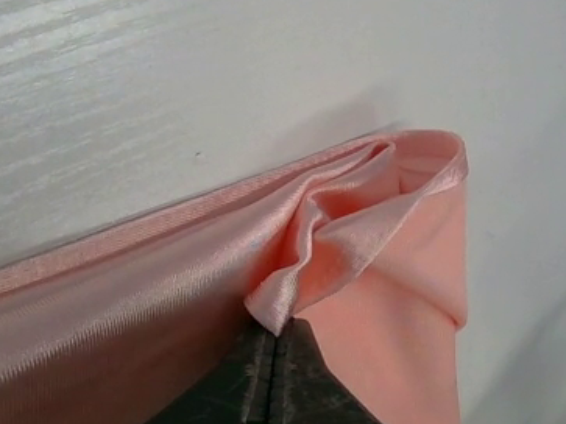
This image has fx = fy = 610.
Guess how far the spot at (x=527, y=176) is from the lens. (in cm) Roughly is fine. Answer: 25cm
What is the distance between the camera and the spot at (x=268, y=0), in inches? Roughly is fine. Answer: 6in
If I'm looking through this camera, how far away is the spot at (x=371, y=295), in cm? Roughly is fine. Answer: 18cm
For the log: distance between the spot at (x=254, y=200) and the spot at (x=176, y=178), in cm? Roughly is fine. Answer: 2cm
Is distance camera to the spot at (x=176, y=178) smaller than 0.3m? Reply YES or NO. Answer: YES
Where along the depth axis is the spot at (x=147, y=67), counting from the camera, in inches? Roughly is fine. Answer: 5in
